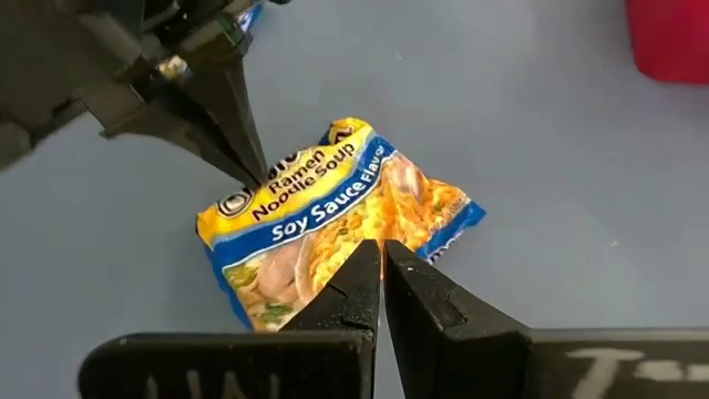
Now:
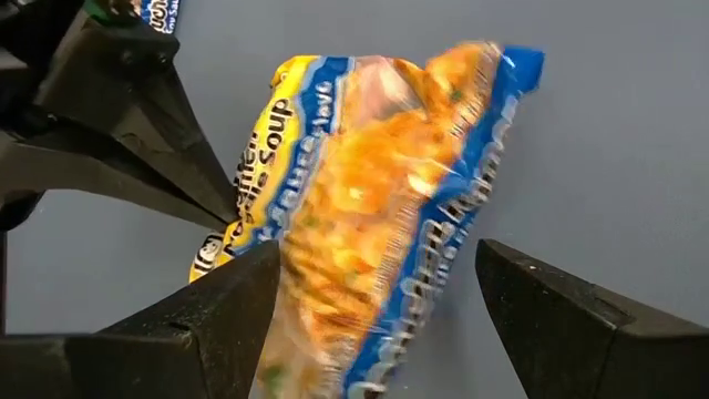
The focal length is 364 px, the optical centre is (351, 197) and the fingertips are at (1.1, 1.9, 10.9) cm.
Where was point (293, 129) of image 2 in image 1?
[347, 164]
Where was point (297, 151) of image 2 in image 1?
[347, 184]
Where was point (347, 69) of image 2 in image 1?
[391, 155]
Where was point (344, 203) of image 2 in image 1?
[368, 232]
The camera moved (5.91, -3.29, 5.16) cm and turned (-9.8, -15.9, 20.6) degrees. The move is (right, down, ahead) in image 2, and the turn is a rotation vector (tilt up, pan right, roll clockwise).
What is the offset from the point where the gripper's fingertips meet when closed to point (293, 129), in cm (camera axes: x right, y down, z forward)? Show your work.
Match in image 1: (347, 164)
Lens distortion: small
Without the rotation = (347, 164) rotated by (9.8, 15.9, -20.6) degrees = (426, 83)
Shift in x = 426 - 293 = 133 px
Pixels from centre = 426 - 351 = 75 px
Depth = (focal length × move right - pixels from centre × move ahead) / shift = (364 × 5.91 - 75 × 5.16) / 133 = (2151.24 - 387) / 133 = 1764.24 / 133 = 13.3 cm
Right of the camera = (x - centre x) × depth / focal length = (293 - 351) × 13.3 / 364 = -2.1 cm
Down from the camera = (y - centre y) × depth / focal length = (129 - 197) × 13.3 / 364 = -2.5 cm
From the fingertips = (right, down, depth) - fingertips = (-2.1, -2.5, 13.3) - (1.1, 1.9, 10.9) = (-3.2, -4.4, 2.4) cm
Between the fingers? no
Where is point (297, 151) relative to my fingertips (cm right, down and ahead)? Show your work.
Match in image 1: (347, 184)
Lens distortion: small
Without the rotation = (347, 184) rotated by (9.8, 15.9, -20.6) degrees = (433, 104)
Shift in x = 433 - 297 = 136 px
Pixels from centre = 433 - 351 = 82 px
Depth = (focal length × move right - pixels from centre × move ahead) / shift = (364 × 5.91 - 82 × 5.16) / 136 = (2151.24 - 423.12) / 136 = 1728.12 / 136 = 12.7 cm
Right of the camera = (x - centre x) × depth / focal length = (297 - 351) × 12.7 / 364 = -1.9 cm
Down from the camera = (y - centre y) × depth / focal length = (151 - 197) × 12.7 / 364 = -1.6 cm
From the fingertips = (right, down, depth) - fingertips = (-1.9, -1.6, 12.7) - (1.1, 1.9, 10.9) = (-3.0, -3.5, 1.8) cm
Between the fingers? no
